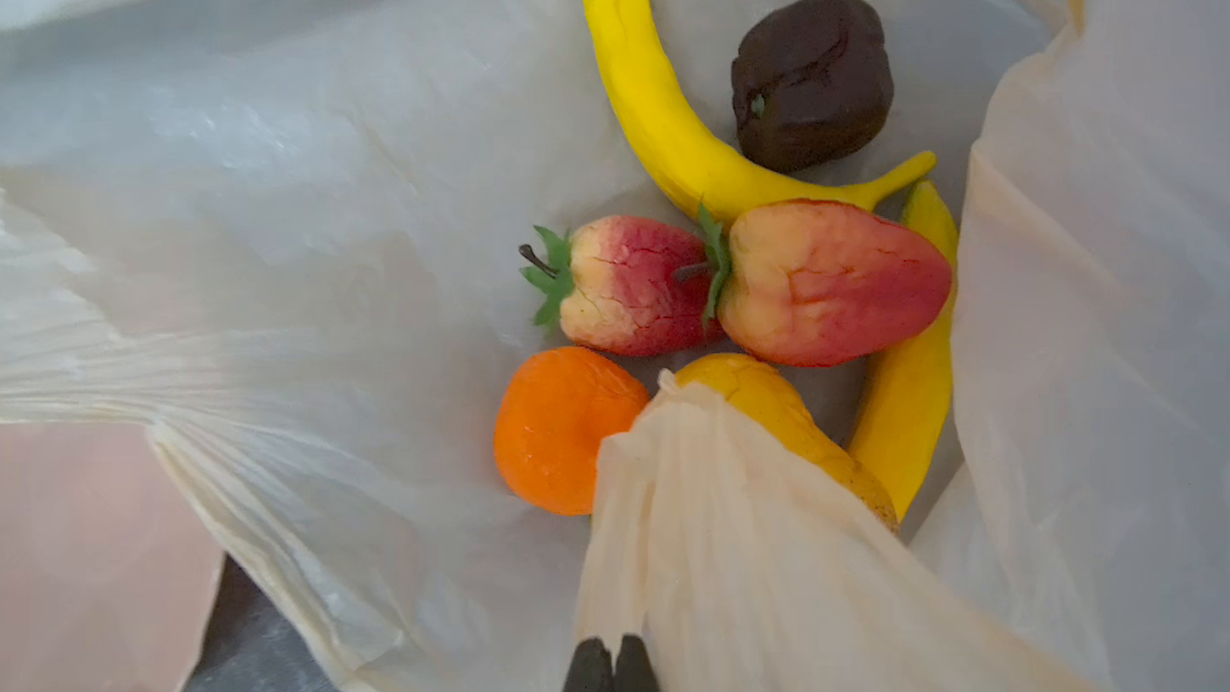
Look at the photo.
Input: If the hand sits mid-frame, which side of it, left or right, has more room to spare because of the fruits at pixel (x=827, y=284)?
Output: left
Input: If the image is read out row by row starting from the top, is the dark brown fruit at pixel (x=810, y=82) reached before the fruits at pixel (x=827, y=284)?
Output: yes
